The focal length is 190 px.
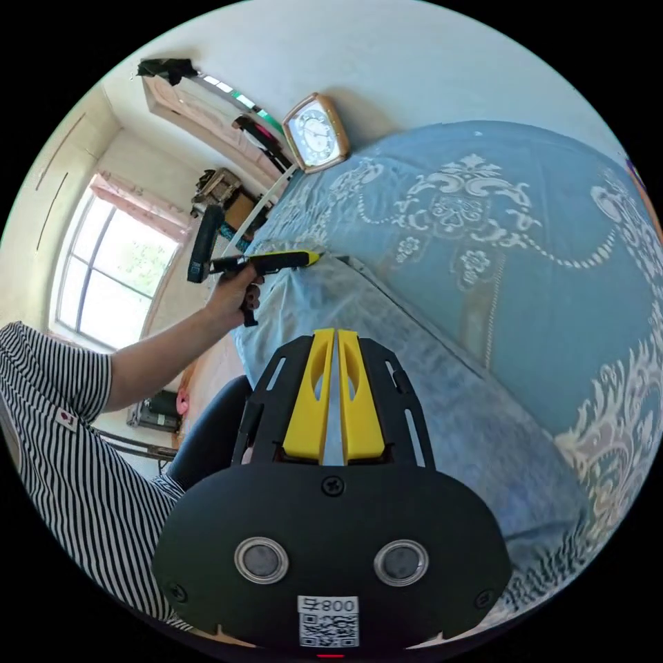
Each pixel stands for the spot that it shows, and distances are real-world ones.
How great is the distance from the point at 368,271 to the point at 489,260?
0.660ft

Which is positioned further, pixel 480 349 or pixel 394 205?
pixel 394 205

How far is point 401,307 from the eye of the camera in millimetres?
265

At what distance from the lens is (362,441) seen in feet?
0.204

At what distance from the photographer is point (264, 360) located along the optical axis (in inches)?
16.60

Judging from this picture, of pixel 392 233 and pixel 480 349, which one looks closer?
pixel 480 349

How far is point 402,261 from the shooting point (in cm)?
31.0

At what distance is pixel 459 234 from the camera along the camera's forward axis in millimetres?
253

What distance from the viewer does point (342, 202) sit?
1.727 feet

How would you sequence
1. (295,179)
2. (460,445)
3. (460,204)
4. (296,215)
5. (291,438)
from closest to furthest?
(291,438) → (460,445) → (460,204) → (296,215) → (295,179)

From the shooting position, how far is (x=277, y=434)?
2.46 inches

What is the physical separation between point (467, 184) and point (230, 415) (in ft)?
2.487

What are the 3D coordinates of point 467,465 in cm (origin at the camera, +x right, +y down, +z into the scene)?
(12.9, 12.4, 13.5)

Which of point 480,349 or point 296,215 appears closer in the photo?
point 480,349

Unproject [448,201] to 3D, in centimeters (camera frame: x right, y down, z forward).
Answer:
(22.3, -26.3, 28.3)

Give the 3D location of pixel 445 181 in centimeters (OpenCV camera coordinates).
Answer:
(24.3, -34.0, 30.0)

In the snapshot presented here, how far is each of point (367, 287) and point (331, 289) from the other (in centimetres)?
8.7

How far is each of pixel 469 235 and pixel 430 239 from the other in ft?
0.223

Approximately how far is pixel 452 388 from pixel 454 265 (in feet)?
0.596

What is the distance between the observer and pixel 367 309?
302 mm

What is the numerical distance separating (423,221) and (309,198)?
62.6cm

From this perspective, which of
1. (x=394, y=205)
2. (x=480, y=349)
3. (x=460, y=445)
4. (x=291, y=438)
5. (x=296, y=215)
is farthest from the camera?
(x=296, y=215)

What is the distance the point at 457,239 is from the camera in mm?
253
